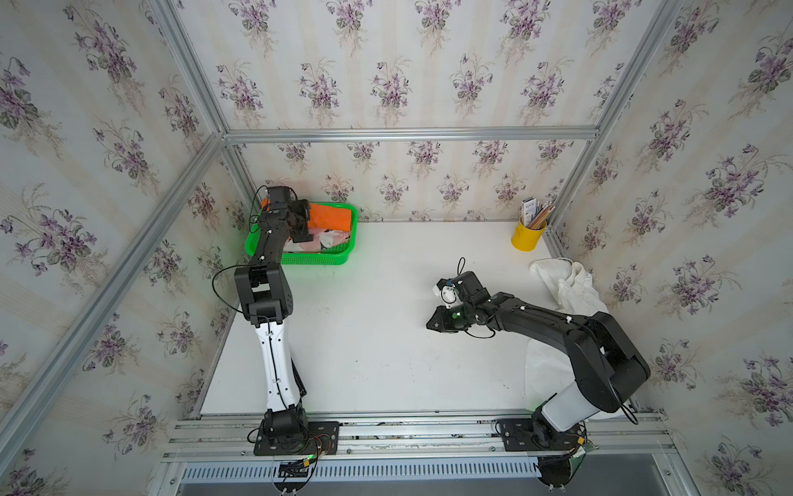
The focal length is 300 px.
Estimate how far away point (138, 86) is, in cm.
66.7
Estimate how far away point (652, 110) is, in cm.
79.5
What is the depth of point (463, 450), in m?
0.738
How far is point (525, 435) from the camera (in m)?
0.747
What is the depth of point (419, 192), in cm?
117.0
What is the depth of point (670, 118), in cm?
75.8
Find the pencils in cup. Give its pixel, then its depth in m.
(535, 213), 1.092 m
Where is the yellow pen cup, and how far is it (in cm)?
(524, 239), 111.9 cm
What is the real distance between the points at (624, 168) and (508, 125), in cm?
36.5
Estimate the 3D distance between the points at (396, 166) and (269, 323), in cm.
69.9
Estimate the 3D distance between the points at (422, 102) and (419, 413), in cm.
88.6
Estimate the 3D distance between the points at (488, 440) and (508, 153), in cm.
88.3
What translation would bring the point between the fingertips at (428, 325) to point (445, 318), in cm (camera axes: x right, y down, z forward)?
3.6, -4.2, -9.1
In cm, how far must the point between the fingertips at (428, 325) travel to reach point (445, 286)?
13.4
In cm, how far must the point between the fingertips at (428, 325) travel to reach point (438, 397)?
19.1
